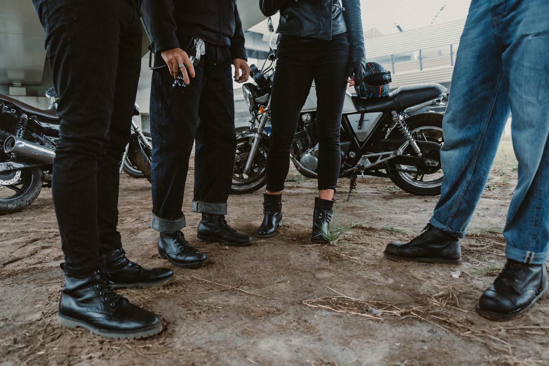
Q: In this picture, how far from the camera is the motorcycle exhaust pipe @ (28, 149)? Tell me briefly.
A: The motorcycle exhaust pipe @ (28, 149) sits about 3.28 metres away.
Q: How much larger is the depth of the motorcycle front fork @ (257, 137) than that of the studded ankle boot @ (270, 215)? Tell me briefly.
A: I'd say 1.18 metres.
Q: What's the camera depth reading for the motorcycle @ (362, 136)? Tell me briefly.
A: About 3.75 metres.
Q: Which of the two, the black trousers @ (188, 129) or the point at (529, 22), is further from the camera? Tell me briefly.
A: The black trousers @ (188, 129) lies farther out.
